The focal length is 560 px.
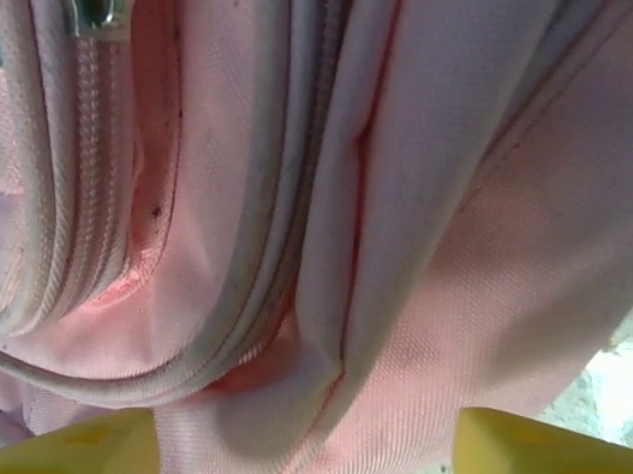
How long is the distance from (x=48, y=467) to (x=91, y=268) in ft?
0.10

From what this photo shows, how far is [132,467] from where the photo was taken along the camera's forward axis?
0.08 metres

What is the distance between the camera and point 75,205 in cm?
8.0

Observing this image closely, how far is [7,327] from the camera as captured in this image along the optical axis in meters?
0.10

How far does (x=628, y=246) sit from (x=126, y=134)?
7.8cm

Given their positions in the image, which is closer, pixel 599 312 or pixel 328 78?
pixel 328 78

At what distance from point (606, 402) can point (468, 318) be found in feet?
0.20

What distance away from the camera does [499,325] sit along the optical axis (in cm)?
9.1

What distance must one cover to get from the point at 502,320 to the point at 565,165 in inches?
1.05

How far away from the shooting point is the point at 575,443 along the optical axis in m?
0.08

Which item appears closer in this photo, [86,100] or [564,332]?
[86,100]

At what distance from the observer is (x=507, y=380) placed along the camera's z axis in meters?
0.10

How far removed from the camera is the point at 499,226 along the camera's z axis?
0.09 m

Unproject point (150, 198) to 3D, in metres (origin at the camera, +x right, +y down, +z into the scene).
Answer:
(-0.029, -0.007, 0.096)

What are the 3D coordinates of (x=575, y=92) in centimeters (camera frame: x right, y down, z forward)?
(3.6, -2.0, 7.7)

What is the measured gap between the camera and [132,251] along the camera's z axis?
0.331 ft
